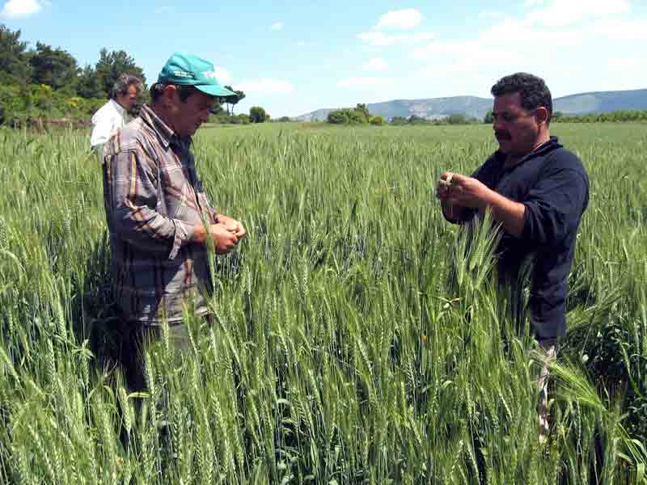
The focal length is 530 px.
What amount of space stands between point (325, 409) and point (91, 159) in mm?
3252

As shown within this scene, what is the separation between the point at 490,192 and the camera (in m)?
1.84

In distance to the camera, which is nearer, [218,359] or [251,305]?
[218,359]

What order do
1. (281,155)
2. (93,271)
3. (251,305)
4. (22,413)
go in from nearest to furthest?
(22,413), (251,305), (93,271), (281,155)

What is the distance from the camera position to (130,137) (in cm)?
175

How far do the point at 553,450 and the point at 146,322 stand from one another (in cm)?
133

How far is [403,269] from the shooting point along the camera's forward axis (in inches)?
74.5

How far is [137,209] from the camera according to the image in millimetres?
1700

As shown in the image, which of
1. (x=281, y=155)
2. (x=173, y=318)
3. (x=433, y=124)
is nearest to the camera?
(x=173, y=318)

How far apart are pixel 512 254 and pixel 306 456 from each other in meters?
1.11

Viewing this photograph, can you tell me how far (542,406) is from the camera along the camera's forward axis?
1.72 meters

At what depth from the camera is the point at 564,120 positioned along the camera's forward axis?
48031 mm

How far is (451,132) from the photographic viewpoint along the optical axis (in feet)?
80.4

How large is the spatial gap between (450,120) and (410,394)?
5156 centimetres

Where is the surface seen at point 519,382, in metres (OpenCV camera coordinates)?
(0.44, 0.31, 1.18)

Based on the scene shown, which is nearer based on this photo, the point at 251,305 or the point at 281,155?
the point at 251,305

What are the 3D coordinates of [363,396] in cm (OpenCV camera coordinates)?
(12, 47, 161)

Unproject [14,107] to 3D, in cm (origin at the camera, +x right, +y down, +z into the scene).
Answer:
(-825, -359, 1420)

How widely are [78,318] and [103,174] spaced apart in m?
0.69

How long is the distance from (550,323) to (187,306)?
1.27 metres

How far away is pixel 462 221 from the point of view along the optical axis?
86.6 inches

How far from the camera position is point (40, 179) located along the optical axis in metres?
3.12

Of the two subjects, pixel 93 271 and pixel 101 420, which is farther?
pixel 93 271
